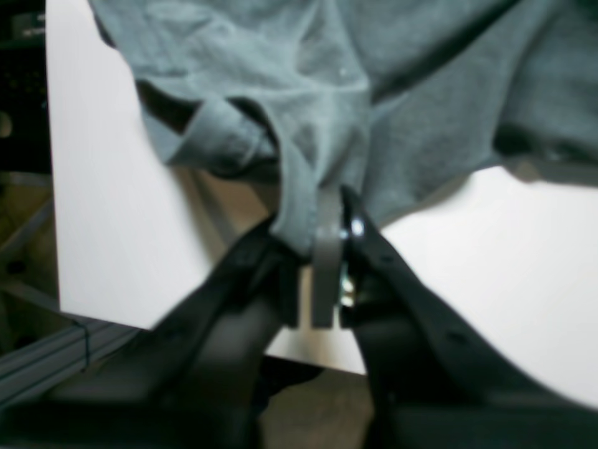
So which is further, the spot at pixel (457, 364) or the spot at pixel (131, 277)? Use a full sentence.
Seen from the camera, of the spot at pixel (457, 364) and the spot at pixel (131, 277) the further one is the spot at pixel (131, 277).
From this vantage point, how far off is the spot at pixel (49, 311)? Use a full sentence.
Along the camera's viewing axis, the spot at pixel (49, 311) is 1271 mm out.
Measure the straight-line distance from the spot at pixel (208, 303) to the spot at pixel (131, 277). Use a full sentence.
The 3D distance between the spot at pixel (208, 303) and the spot at pixel (131, 277) comes to 164 mm.
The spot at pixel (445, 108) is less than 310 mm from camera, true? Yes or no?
Yes.
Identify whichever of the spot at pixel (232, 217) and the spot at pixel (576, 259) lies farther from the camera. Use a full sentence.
Between the spot at pixel (232, 217) and the spot at pixel (576, 259), the object deeper in the scene is the spot at pixel (232, 217).
